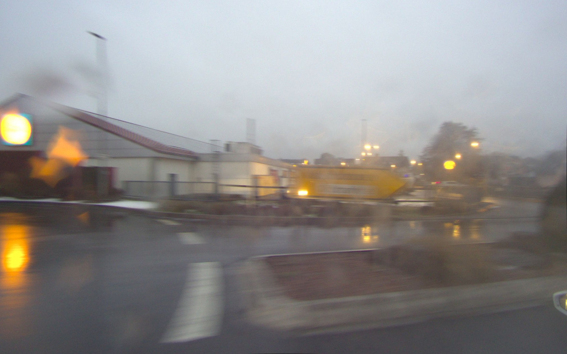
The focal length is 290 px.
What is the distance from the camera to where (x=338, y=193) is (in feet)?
14.3

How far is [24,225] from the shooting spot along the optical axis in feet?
52.8

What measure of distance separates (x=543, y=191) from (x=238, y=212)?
940 centimetres

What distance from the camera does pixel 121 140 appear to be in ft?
72.9

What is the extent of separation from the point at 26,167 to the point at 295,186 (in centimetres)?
2163

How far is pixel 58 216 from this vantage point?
57.5ft

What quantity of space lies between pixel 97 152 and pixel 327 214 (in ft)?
40.2

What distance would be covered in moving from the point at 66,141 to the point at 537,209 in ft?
93.2

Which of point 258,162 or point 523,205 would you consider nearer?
point 523,205

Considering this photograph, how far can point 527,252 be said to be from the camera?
537cm

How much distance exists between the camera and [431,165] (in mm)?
3976

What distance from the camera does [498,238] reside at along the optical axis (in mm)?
5828

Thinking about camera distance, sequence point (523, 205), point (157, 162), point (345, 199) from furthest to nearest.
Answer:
point (157, 162), point (523, 205), point (345, 199)

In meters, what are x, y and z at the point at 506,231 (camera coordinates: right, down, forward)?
(4.44, 1.00, 5.84)

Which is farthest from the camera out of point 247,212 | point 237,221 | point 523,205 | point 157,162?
point 157,162

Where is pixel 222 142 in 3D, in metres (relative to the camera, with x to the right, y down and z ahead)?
(-6.80, -3.78, 31.27)

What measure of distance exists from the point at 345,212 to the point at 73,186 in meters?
17.1

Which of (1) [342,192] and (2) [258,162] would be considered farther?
(2) [258,162]

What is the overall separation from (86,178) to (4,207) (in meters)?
6.14

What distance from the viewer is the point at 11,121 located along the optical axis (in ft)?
78.2

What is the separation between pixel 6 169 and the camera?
59.5ft

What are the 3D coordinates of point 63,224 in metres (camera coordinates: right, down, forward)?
(-13.78, 2.70, 18.03)

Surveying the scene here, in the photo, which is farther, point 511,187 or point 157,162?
point 511,187
